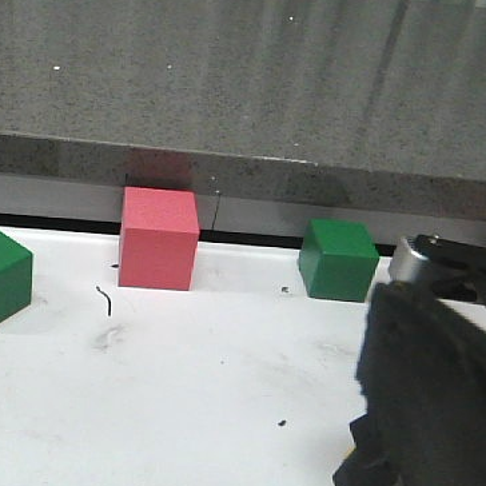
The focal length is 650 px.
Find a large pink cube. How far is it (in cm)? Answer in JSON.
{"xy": [159, 235], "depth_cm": 51.3}
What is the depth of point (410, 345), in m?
0.093
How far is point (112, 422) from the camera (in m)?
0.426
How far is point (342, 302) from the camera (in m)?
0.558
